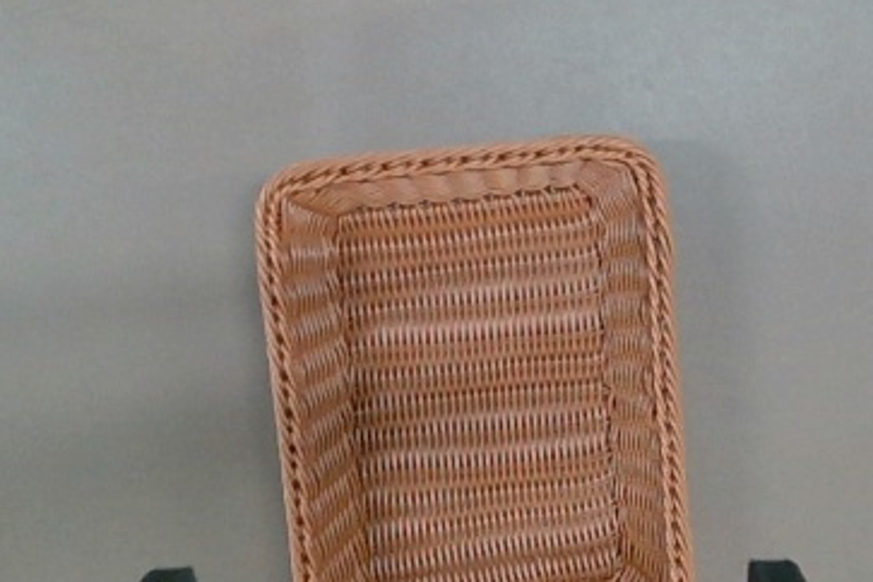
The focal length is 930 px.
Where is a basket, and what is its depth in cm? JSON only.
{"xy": [470, 311], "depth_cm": 61.4}
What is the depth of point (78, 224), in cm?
60.6
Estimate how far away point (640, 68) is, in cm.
60.5
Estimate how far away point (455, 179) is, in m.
0.580
